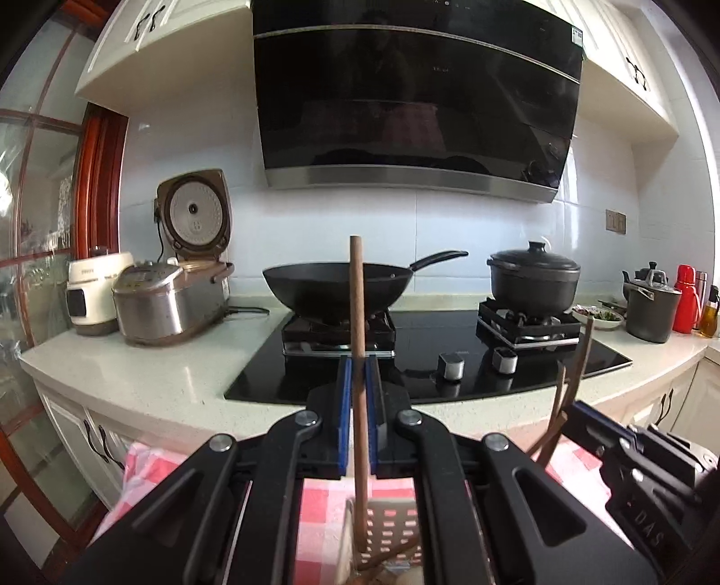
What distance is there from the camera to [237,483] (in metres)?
0.061

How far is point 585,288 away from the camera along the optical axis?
0.874m

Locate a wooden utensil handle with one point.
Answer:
(357, 314)

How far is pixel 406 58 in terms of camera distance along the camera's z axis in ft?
1.544

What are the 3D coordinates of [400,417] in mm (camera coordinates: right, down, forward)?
(13, 37, 79)

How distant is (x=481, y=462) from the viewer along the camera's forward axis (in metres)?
0.062

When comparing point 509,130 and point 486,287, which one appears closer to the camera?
point 509,130

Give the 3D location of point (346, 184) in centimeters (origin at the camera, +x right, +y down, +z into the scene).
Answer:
(-3.4, -30.8, 72.2)

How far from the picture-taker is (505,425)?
29.5 cm

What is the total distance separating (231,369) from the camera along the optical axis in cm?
44.6

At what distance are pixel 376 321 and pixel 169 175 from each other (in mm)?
893

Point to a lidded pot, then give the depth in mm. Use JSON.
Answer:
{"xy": [533, 279], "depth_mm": 484}

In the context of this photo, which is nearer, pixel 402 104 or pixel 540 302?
pixel 540 302

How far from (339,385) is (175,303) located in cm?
56.7

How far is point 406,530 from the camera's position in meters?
0.162

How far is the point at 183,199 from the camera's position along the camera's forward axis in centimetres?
66.9

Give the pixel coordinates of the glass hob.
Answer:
(428, 365)

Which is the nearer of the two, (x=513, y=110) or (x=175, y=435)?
(x=175, y=435)

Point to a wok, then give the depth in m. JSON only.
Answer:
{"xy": [333, 287], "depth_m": 0.444}

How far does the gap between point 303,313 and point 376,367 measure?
1.360ft

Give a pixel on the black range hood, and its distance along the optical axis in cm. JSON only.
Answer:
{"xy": [414, 90], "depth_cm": 52.9}

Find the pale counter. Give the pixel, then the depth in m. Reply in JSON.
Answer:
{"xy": [148, 373], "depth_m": 0.396}

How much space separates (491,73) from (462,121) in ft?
0.550
